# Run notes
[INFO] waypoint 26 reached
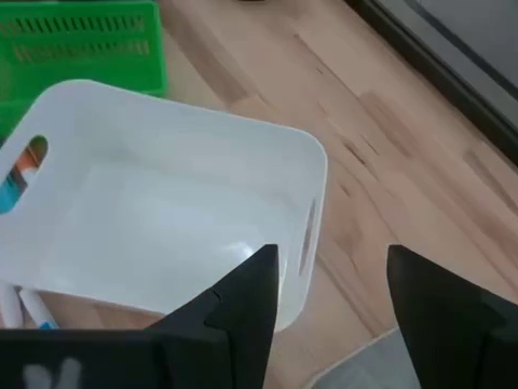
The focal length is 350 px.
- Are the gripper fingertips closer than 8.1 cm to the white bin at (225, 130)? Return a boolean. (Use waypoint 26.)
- False
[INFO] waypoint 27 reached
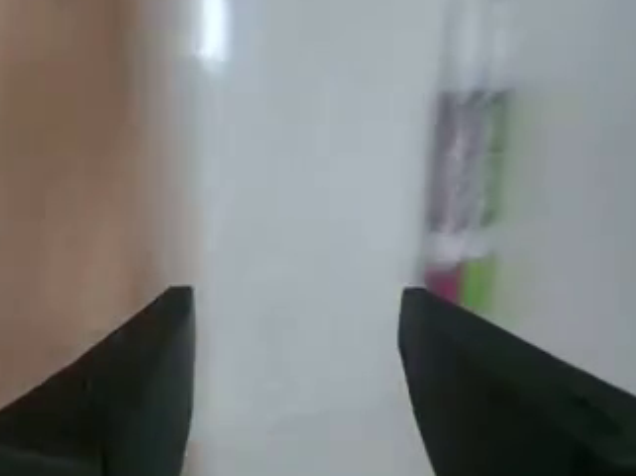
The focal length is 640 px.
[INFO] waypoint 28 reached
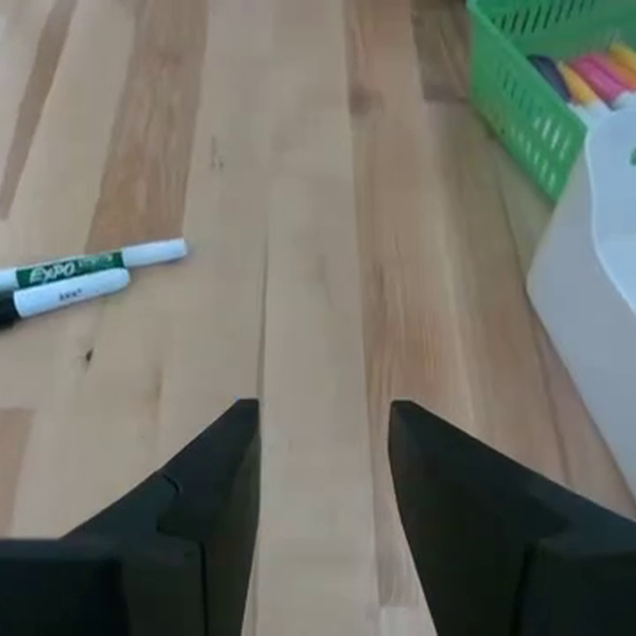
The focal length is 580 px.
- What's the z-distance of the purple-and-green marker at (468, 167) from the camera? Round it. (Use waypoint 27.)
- The depth is 23 cm.
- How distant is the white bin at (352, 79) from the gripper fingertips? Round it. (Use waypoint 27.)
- Something like 11 cm.
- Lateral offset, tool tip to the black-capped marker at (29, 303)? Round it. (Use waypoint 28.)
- It comes to 12 cm to the left.
